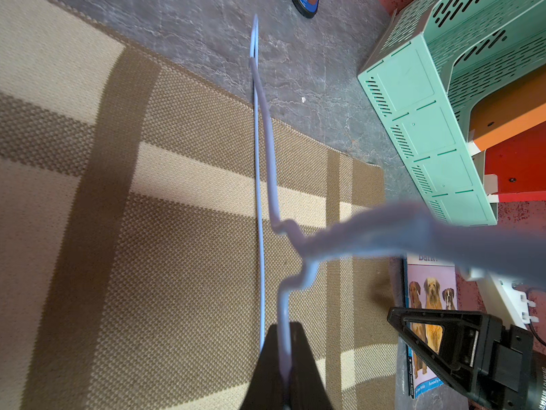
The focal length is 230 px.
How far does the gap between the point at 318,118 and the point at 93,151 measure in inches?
8.60

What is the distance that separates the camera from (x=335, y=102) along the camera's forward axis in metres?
0.30

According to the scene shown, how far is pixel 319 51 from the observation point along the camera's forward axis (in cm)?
28.9

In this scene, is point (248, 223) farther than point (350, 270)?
No

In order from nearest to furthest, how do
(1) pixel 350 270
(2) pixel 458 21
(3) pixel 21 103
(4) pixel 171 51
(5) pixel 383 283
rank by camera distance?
(3) pixel 21 103 → (4) pixel 171 51 → (1) pixel 350 270 → (5) pixel 383 283 → (2) pixel 458 21

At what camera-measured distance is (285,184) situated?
8.52 inches

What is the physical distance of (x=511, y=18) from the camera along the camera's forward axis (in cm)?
30.3

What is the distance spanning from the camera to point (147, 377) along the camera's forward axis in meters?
0.14

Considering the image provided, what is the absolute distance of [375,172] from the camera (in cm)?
31.1

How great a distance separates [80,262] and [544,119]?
18.46 inches

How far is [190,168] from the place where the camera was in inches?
6.52

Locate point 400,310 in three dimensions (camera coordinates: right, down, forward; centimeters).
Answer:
(14.2, 10.9, 24.6)

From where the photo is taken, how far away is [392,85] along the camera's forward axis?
317 millimetres

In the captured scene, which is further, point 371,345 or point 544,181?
point 544,181

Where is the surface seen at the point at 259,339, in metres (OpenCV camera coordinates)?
(-0.010, 0.098, 0.180)

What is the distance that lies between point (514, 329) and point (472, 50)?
48.7 cm
